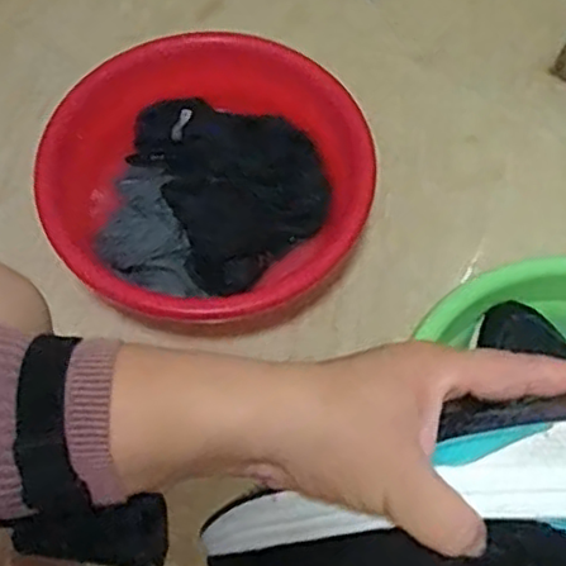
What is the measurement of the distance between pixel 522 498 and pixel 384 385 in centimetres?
6.9

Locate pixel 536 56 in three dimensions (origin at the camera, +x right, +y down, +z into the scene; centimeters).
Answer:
(34.8, -31.5, 107.1)

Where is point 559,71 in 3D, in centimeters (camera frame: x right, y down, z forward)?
(36.4, -28.2, 103.2)

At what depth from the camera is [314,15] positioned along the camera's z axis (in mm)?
1112

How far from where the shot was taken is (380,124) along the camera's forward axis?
40.42 inches

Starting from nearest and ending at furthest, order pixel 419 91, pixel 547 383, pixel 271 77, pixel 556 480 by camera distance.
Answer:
pixel 556 480 < pixel 547 383 < pixel 271 77 < pixel 419 91

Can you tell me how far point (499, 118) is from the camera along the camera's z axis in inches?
41.03

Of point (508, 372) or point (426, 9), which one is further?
point (426, 9)

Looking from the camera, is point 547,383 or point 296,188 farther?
point 296,188

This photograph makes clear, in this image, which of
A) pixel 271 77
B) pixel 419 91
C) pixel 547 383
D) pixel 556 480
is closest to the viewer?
pixel 556 480

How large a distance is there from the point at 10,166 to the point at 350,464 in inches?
31.70

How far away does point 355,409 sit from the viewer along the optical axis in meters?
0.335

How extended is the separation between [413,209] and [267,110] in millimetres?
217

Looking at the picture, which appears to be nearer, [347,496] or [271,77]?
[347,496]

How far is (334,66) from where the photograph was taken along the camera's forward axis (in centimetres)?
106.6

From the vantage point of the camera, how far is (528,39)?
1.084 m

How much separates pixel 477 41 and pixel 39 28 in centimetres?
63.8

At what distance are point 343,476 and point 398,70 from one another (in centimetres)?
84.1

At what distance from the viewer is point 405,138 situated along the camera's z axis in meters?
1.023

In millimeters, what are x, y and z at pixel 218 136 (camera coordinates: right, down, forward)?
(-80, -182, 938)

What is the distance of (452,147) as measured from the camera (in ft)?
3.375

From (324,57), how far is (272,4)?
12.5 centimetres

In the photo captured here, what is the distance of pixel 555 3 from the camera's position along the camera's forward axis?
3.656 feet
